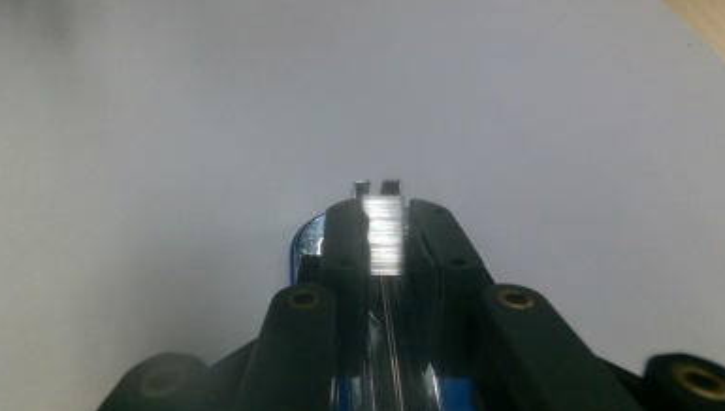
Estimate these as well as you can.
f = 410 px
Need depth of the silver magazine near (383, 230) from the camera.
About 9.5 centimetres.
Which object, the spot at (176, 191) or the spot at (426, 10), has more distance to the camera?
The spot at (426, 10) is more distant.
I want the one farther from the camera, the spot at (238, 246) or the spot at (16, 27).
Farther: the spot at (16, 27)
